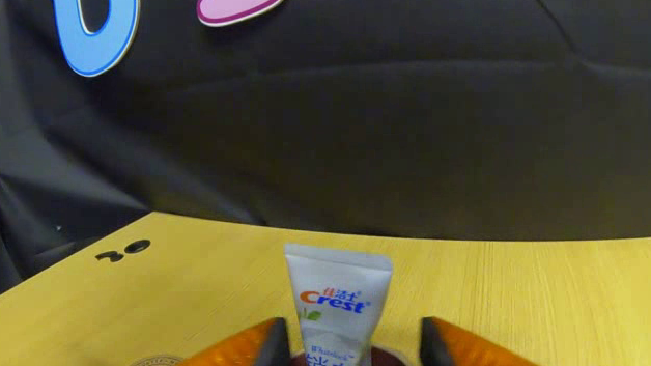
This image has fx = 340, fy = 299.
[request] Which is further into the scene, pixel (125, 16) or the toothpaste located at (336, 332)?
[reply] That would be pixel (125, 16).
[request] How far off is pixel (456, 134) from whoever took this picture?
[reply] Approximately 31.2 cm.
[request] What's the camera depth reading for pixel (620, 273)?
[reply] The camera is 23.5 cm from pixel (620, 273).
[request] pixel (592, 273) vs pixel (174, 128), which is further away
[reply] Pixel (174, 128) is deeper.
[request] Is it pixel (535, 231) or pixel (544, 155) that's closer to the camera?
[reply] It looks like pixel (544, 155) is nearer.
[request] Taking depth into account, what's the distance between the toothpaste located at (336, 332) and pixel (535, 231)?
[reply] About 33.8 cm apart.
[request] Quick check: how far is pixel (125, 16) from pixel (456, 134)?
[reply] Roughly 47.9 cm in a straight line.
